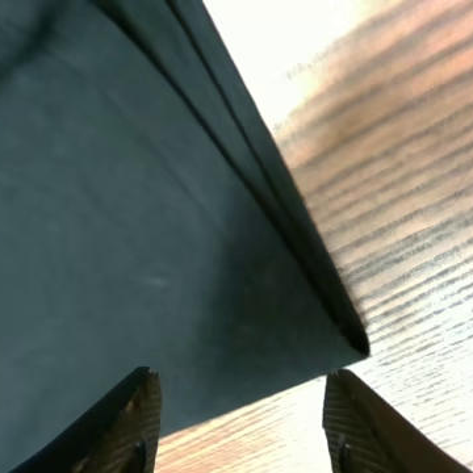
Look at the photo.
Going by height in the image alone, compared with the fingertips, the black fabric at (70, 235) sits higher.
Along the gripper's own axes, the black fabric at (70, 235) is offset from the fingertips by 0.065 meters to the left, 0.003 meters up and 0.075 meters forward.
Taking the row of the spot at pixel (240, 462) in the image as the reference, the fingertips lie above it.
